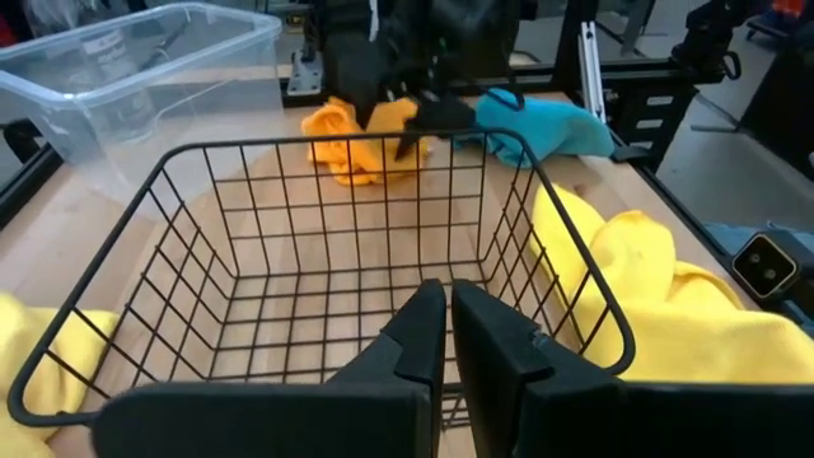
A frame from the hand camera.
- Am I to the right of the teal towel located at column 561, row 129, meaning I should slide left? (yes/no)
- No
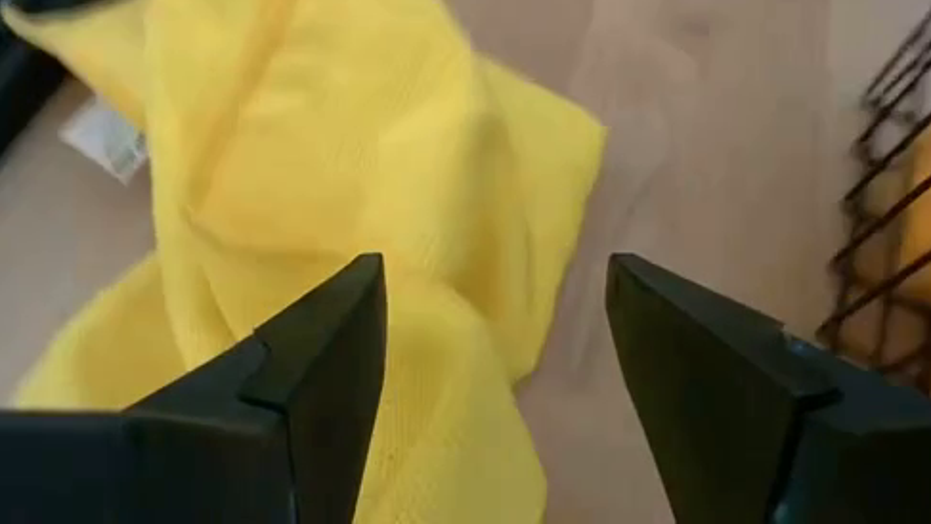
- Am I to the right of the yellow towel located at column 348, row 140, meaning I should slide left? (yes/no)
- Yes
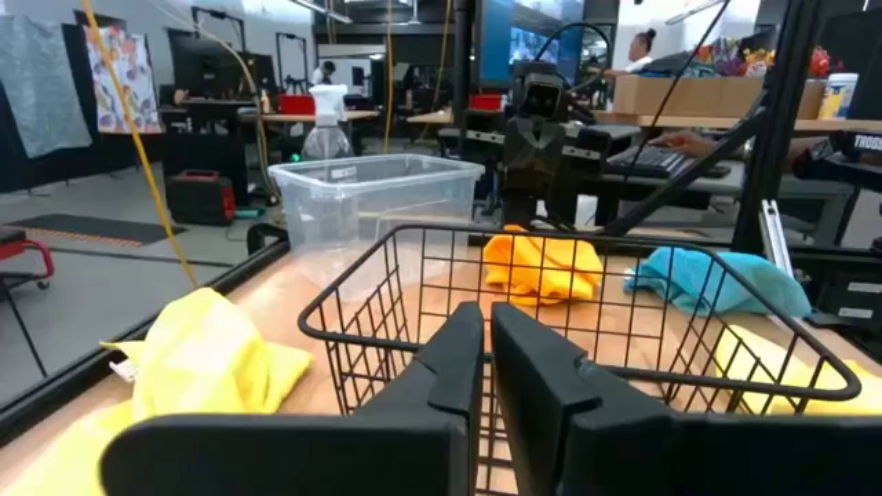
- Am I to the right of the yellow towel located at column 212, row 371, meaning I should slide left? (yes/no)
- Yes
